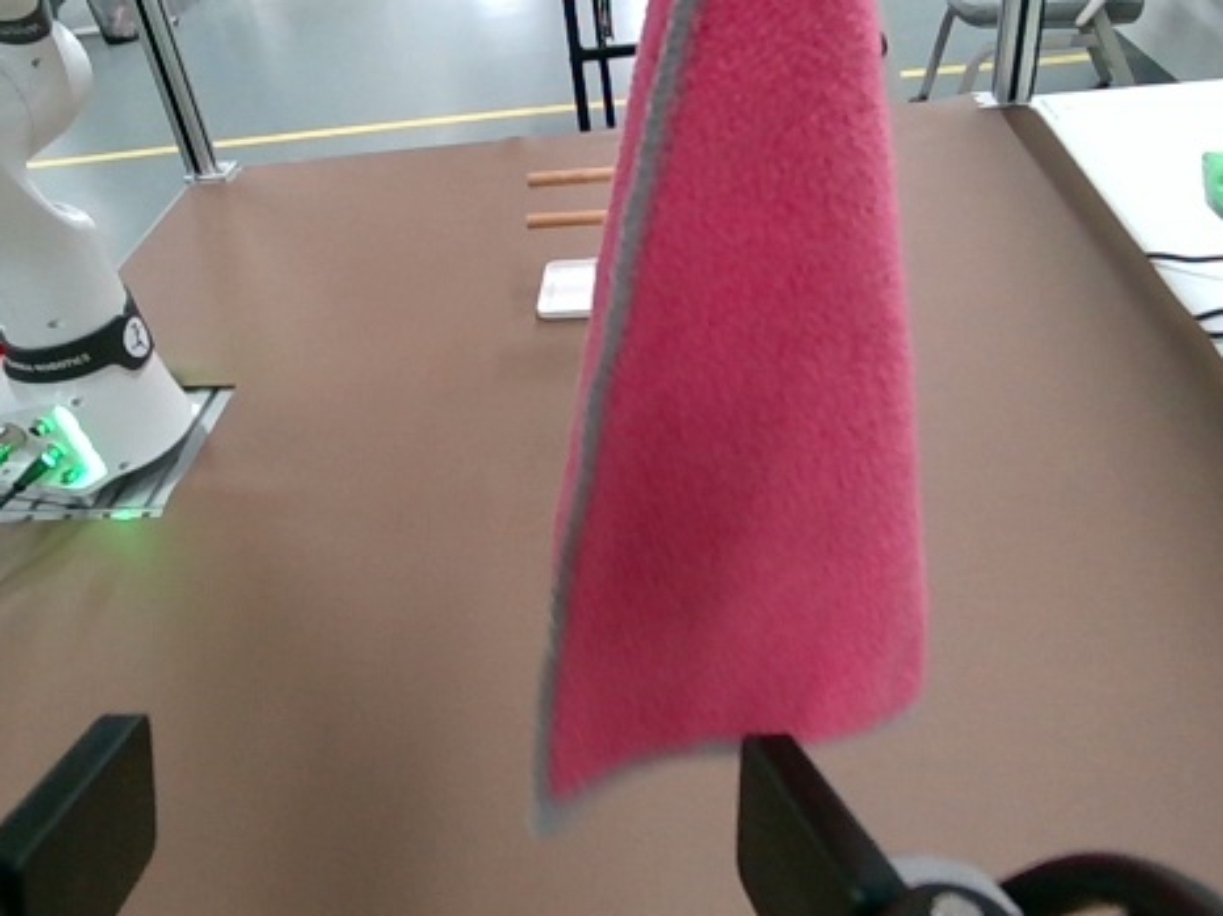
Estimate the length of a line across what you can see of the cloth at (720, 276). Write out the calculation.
True span ≈ 4.3 cm
Endpoints: (598, 267), (902, 290)
Apparent span = √((902 − 598)² + (290 − 267)²) = 305 px
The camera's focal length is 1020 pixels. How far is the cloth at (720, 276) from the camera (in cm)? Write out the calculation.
Depth = focal length × true span ÷ apparent span = 1020 × 4.3 ÷ 305 = 14.4 cm
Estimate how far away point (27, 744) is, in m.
0.710
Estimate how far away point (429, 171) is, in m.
1.418
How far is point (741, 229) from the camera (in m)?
0.140
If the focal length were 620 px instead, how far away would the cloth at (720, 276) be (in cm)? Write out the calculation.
Depth = focal length × true span ÷ apparent span = 620 × 4.3 ÷ 305 = 8.7 cm
